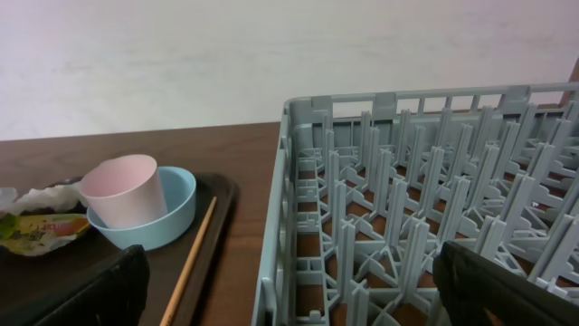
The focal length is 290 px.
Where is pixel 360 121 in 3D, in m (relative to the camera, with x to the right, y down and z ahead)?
(0.113, -0.061, 0.451)

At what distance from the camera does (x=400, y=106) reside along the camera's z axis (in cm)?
45.4

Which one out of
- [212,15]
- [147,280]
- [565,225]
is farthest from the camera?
[212,15]

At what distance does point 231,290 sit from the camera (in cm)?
27.6

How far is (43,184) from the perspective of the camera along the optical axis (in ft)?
1.56

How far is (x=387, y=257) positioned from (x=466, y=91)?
0.926 ft

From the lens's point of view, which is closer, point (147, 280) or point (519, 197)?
point (147, 280)

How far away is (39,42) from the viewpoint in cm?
54.7

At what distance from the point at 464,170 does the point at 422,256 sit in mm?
220

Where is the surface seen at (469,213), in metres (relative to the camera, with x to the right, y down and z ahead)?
(0.199, 0.056, 0.318)

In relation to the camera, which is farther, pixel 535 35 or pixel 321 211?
pixel 535 35

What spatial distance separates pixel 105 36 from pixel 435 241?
2.055 feet

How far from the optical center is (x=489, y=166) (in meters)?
0.30

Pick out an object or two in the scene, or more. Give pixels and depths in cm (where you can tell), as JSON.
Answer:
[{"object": "tissue", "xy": [41, 198], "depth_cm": 37.9}, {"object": "snack wrapper", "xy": [36, 230], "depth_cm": 34.3}, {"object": "pink cup", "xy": [122, 189]}, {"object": "light blue bowl", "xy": [174, 213], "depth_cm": 31.2}]

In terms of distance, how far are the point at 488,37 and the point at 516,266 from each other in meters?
0.44

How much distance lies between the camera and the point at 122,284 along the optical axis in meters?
0.08

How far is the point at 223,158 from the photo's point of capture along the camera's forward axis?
0.50m

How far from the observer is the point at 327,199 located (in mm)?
380
